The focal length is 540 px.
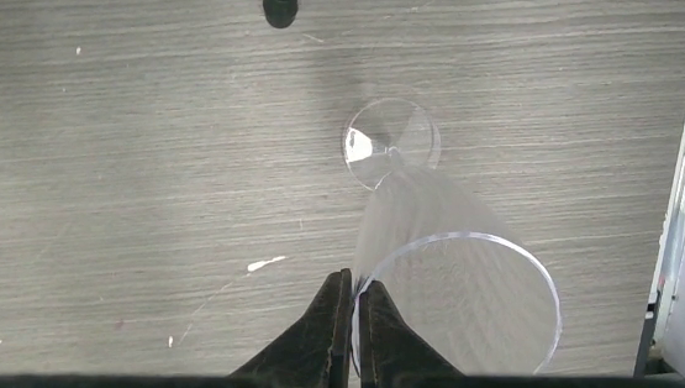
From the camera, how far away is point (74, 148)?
325mm

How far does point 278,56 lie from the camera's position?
12.46 inches

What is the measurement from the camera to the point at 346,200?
0.35 m

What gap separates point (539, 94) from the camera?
0.34 m

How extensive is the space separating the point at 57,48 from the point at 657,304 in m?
0.45

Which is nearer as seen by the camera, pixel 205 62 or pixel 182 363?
pixel 205 62

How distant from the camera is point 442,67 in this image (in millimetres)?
325

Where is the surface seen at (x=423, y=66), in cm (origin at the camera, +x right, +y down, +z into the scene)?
(4.9, -7.6, 32.4)

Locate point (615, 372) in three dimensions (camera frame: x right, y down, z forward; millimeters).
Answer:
(220, 143, 410)

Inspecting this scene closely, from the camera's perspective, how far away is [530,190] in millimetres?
355

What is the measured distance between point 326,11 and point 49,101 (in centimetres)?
16.7

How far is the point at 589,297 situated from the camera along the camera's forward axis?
385 millimetres

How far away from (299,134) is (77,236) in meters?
0.15

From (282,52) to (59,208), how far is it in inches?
6.60

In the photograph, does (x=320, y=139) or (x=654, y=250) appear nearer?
(x=320, y=139)

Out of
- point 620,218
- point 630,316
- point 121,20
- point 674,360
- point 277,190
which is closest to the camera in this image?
point 121,20

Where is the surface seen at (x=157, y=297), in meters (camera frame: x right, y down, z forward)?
(-0.124, 0.070, 0.360)

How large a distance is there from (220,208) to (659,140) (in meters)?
0.29

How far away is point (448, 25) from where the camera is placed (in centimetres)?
31.8

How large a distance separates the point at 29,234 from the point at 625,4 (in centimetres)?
39.3

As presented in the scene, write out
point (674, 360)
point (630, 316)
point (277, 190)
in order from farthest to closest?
point (674, 360)
point (630, 316)
point (277, 190)

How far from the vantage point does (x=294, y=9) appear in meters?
0.30

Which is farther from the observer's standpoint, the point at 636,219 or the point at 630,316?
the point at 630,316
